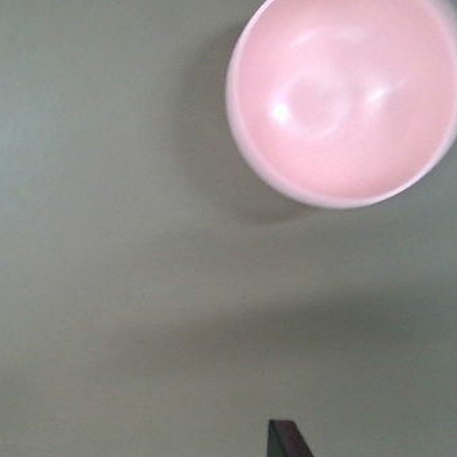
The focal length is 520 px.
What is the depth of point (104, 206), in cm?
36.5
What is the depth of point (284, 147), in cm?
33.2
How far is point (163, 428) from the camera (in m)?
0.383
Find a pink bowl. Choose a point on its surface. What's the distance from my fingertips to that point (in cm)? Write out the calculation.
Where the fingertips would meet: at (121, 432), depth ≈ 16.4 cm
Pink bowl: at (350, 73), depth ≈ 33.8 cm
Ahead = object depth − fingertip depth = 33.8 − 16.4 = 17.4 cm
Right of the fingertips ≈ 13.8 cm
Down from the fingertips ≈ -17.0 cm
Straight-line distance = √(ahead² + right² + down²) = √(17.4² + 13.8² + (-17.0)²) = 28.0 cm
